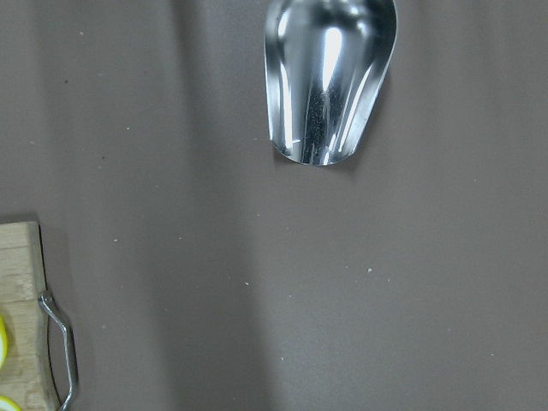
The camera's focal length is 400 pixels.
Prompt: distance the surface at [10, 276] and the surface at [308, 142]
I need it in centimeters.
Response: about 26.9 centimetres

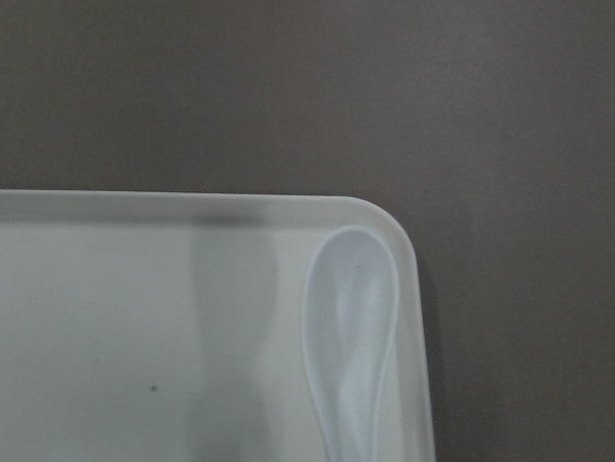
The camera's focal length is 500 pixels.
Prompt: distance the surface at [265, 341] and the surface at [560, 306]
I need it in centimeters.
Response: about 14.9 centimetres

